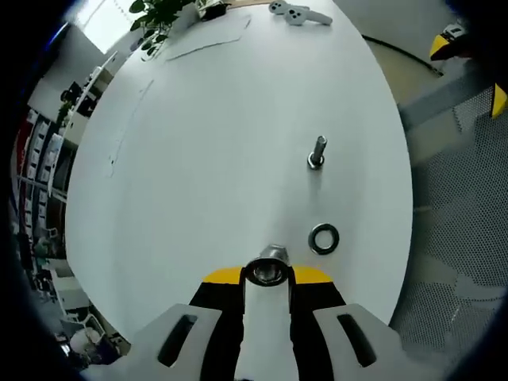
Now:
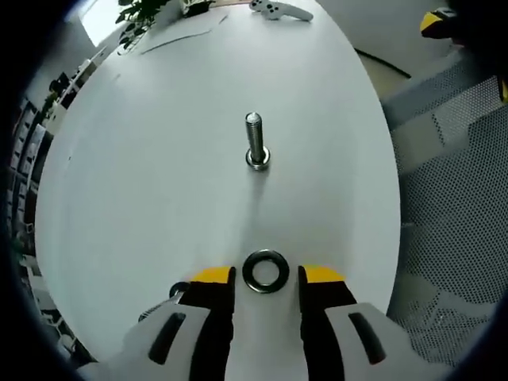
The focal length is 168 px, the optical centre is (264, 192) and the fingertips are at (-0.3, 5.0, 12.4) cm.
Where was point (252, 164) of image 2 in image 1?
[311, 165]
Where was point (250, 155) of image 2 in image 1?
[310, 158]
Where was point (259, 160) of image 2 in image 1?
[317, 162]
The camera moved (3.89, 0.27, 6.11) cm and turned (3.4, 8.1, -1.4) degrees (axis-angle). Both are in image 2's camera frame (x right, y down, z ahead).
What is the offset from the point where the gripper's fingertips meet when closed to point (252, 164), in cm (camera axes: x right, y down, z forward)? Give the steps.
In image 1: (311, 165)
Lens distortion: too large to triangulate
Estimated depth ≈ 13.6 cm
Right of the camera = (x - centre x) * depth / focal length = (252 - 264) * 13.6 / 168 = -1.0 cm
Down from the camera = (y - centre y) * depth / focal length = (164 - 192) * 13.6 / 168 = -2.3 cm
Offset = (right, down, depth) - fingertips = (-1.0, -2.3, 13.6) - (-0.3, 5.0, 12.4) = (-0.7, -7.3, 1.2) cm
Would the fingertips close on that exact spot? no
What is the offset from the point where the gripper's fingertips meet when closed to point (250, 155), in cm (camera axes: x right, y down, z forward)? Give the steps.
In image 1: (310, 158)
Lens distortion: small
Without the rotation = (310, 158) rotated by (-3.4, -8.1, 1.4) degrees = (286, 170)
Parallax in x = 286 - 250 = 36 px
Pixels from centre = 286 - 264 = 22 px
Depth = (focal length * move right - pixels from centre * move ahead) / parallax = (168 * 3.89 - 22 * 6.11) / 36 = (653.52 - 134.42) / 36 = 519.1 / 36 = 14.4 cm
Right of the camera = (x - centre x) * depth / focal length = (250 - 264) * 14.4 / 168 = -1.2 cm
Down from the camera = (y - centre y) * depth / focal length = (155 - 192) * 14.4 / 168 = -3.2 cm
Offset = (right, down, depth) - fingertips = (-1.2, -3.2, 14.4) - (-0.3, 5.0, 12.4) = (-0.9, -8.2, 2.0) cm
Would the fingertips close on that exact spot? no
